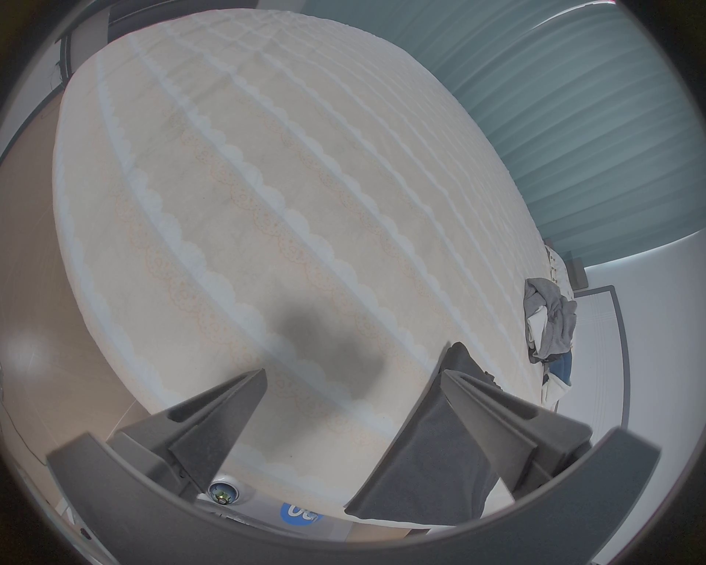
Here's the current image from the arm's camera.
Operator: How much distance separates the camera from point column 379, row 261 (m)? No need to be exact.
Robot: Looks like 0.18 metres.
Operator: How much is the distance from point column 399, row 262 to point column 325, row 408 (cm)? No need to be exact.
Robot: 15 centimetres or so.
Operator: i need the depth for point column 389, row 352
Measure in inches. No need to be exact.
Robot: About 7 inches.
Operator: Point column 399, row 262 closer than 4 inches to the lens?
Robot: Nope
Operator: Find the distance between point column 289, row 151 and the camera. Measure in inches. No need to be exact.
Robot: I'd say 6 inches.
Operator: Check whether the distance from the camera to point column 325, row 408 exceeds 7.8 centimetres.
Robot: Yep
